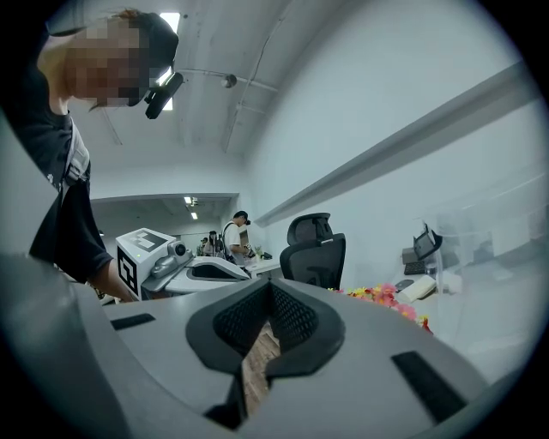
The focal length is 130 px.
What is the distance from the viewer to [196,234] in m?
4.40

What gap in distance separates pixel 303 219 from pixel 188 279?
654mm

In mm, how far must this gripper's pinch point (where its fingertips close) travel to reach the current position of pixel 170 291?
118

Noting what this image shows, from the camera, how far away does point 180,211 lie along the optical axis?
4.22 metres

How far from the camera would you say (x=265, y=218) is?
2326mm

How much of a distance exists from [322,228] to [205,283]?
0.70 meters

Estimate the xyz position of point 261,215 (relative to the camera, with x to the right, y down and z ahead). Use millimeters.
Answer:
(-175, -11, 2227)

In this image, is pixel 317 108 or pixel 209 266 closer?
pixel 209 266

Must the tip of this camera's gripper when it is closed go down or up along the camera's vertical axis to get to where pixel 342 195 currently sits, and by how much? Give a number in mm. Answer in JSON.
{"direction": "up", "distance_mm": 239}

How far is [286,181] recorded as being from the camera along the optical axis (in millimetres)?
1519

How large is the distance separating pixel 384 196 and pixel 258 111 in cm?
210.4

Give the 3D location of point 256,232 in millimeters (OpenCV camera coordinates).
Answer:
(-296, 340, 2637)

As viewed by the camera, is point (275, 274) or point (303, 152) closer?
point (303, 152)

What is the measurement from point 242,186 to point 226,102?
1639 mm

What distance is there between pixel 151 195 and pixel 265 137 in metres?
2.33

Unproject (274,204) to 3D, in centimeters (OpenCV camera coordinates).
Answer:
(5.0, -16.5, 180.2)

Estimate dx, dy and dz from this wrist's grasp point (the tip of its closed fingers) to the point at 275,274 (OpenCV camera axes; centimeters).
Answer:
(8.3, 94.4, 198.5)

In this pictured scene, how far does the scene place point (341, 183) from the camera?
1.04 meters

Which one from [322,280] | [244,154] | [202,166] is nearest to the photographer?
[322,280]

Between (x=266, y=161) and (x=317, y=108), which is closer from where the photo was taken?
(x=317, y=108)

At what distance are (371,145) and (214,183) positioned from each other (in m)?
2.57

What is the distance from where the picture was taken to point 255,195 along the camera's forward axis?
2.41 m

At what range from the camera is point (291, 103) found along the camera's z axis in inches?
50.00

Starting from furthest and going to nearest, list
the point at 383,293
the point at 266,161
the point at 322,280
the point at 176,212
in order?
the point at 176,212, the point at 266,161, the point at 322,280, the point at 383,293

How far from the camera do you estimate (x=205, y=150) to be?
8.152 ft

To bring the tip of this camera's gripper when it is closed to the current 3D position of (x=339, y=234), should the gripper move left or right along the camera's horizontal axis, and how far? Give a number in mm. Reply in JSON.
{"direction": "right", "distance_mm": 450}

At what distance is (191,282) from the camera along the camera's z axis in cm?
13.5
